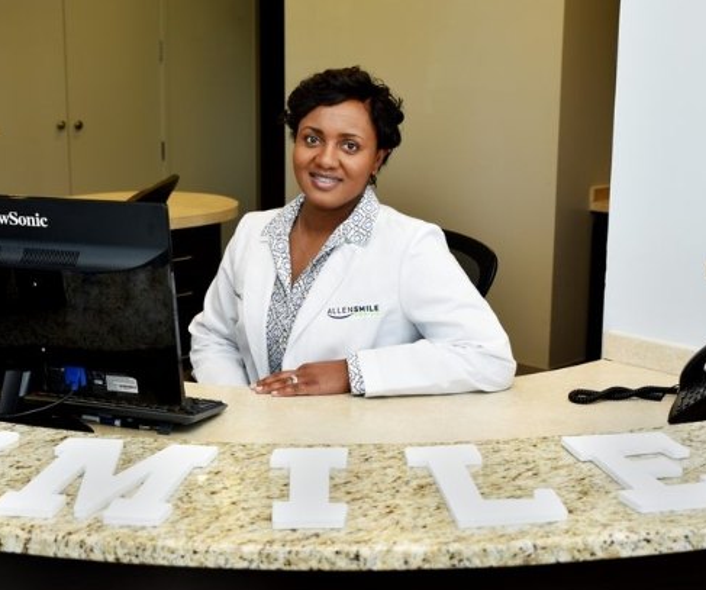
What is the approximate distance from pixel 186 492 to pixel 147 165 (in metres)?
6.25

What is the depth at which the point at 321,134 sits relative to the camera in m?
2.66

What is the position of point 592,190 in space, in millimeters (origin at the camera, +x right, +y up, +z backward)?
(996, 435, -4818)

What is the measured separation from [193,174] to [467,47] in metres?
3.22

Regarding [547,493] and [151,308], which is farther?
[151,308]

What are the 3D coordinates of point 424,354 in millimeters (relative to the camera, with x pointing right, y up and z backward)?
(141, -118, -2290)

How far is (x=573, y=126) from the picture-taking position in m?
4.65

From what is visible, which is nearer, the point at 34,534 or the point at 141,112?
the point at 34,534

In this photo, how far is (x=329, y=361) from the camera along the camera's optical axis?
7.72 feet

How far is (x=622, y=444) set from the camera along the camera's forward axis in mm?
1465

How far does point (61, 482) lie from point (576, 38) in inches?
145

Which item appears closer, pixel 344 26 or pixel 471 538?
pixel 471 538

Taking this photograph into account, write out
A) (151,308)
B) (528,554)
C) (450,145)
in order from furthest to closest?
(450,145), (151,308), (528,554)

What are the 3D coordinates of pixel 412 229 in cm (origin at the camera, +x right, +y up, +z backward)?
(13, 14, -251)

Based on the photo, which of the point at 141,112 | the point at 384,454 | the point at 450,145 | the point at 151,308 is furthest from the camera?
the point at 141,112

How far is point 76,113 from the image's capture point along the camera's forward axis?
22.7 feet

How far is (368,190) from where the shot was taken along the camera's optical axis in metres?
2.64

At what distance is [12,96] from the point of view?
6.58m

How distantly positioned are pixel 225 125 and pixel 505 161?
11.1 feet

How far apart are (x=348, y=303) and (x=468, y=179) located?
255 cm

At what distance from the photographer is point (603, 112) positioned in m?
4.80

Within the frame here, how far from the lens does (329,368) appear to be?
7.55ft

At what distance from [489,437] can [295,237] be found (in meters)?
0.81
